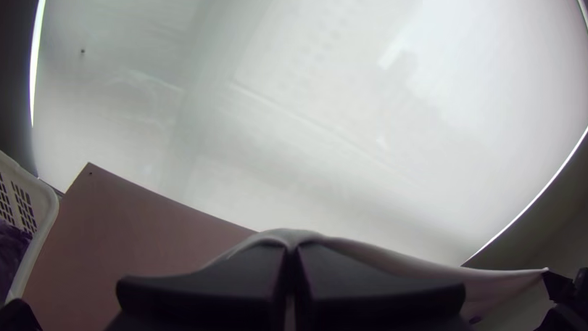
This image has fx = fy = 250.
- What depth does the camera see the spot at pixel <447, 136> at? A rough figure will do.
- 561 millimetres.
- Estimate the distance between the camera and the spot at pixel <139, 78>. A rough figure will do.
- Around 437 millimetres.
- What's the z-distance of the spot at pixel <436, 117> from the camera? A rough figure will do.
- Close to 528 millimetres.
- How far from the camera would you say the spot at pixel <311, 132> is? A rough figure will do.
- The depth is 543 millimetres.
